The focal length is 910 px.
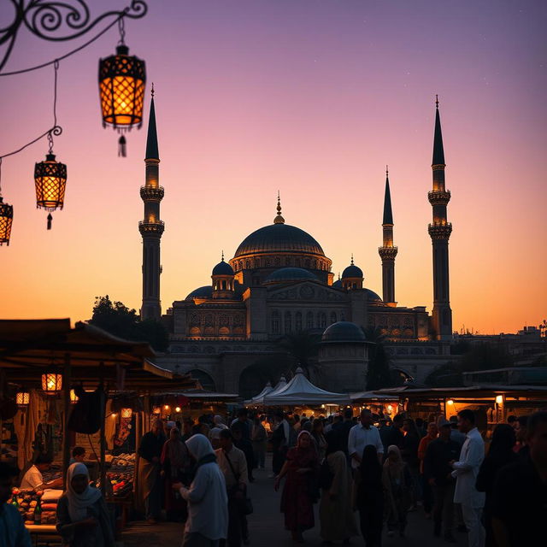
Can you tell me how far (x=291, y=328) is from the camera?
239 feet

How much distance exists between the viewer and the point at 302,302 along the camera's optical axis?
73688mm

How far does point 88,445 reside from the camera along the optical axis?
48.8 ft

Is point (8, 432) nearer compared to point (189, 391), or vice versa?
point (8, 432)

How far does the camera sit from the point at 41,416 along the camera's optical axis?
41.9 feet

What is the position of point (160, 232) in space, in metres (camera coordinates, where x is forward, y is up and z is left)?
(67.56, 3.01, 8.39)

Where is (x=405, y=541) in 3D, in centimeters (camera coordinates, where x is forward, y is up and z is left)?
(1002, -294, -145)

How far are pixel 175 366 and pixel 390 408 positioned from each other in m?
38.7

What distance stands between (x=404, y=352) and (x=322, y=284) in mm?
8984

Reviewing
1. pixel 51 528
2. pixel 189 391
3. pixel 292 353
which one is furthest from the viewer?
pixel 292 353

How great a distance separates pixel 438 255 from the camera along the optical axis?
70.5m

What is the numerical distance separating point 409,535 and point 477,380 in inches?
1619

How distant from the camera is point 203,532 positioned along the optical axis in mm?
6379

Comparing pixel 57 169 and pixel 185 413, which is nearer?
pixel 57 169

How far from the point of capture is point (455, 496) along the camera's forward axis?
895 centimetres

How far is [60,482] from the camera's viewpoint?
916 cm

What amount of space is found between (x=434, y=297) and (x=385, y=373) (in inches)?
735

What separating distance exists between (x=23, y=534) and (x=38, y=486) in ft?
15.6

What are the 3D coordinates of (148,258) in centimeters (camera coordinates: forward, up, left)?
(6738, 111, 925)

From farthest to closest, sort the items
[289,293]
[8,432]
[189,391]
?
[289,293], [189,391], [8,432]

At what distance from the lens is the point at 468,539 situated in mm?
8867

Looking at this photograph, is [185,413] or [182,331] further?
[182,331]

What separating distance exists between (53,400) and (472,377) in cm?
4238
